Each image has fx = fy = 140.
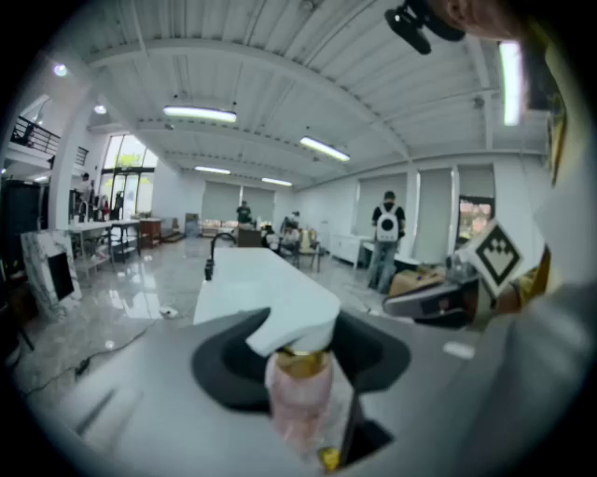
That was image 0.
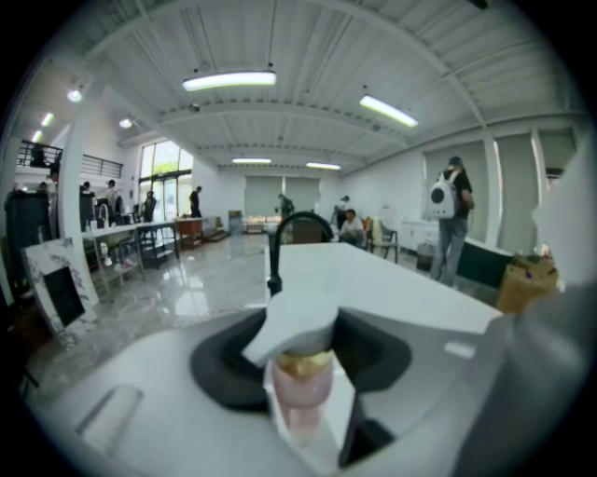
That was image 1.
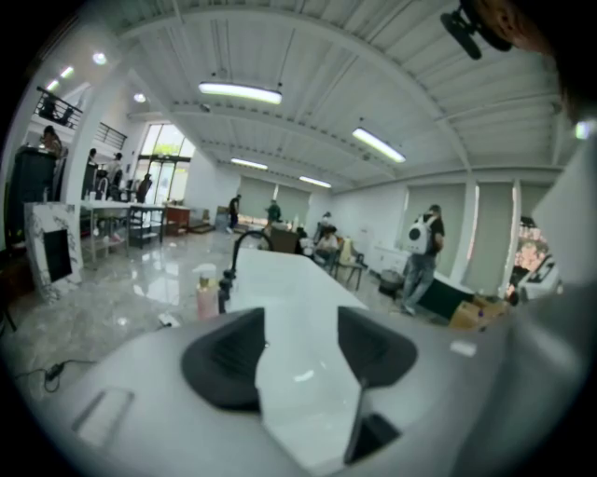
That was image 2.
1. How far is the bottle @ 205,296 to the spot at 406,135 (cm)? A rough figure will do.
around 331 cm
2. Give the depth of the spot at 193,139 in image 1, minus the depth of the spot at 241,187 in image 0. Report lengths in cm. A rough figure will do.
-256 cm
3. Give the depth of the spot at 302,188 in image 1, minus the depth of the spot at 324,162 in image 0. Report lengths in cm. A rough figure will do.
152 cm
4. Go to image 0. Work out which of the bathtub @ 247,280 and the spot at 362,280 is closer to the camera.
the bathtub @ 247,280
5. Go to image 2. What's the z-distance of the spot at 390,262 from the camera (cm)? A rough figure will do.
around 286 cm
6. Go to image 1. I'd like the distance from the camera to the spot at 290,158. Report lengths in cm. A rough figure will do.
around 443 cm
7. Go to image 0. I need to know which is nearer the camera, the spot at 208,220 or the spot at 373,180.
the spot at 373,180
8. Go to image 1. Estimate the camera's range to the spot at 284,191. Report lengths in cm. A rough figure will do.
around 492 cm
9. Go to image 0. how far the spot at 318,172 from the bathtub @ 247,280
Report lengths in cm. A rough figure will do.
around 451 cm
